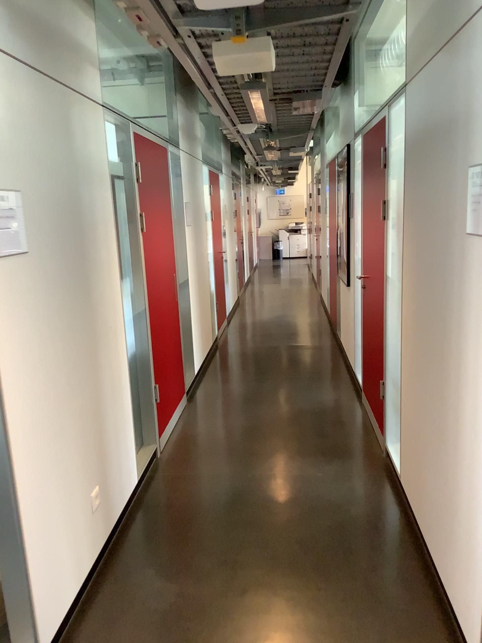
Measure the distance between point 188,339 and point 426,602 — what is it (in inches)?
120

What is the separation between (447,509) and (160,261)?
2.63m

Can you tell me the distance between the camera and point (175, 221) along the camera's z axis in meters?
4.41

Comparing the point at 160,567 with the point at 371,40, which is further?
the point at 371,40

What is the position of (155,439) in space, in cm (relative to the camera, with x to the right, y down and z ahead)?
(-57, 85, 362)

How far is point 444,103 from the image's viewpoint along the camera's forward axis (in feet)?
6.31

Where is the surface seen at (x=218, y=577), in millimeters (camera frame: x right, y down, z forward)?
(-95, 1167, 2365)

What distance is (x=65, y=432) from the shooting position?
2.14m

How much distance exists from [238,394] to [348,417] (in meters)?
1.06

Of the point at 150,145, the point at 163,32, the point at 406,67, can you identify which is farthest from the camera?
the point at 150,145

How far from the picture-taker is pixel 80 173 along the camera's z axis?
2383mm

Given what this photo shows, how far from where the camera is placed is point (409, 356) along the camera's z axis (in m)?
2.55

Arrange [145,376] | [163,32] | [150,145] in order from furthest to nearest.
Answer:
[150,145] → [145,376] → [163,32]

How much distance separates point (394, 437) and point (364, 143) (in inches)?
78.9

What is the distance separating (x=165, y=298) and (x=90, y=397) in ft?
5.51

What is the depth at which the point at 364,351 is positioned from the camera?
168 inches

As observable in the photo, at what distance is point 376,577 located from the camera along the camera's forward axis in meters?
2.33

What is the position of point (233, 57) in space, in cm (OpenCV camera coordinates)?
(-3, -112, 233)

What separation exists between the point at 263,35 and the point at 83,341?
58.3 inches

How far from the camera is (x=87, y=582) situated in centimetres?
238

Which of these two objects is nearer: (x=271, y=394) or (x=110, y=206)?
(x=110, y=206)

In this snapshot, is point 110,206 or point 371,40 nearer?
point 110,206

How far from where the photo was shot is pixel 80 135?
7.85ft
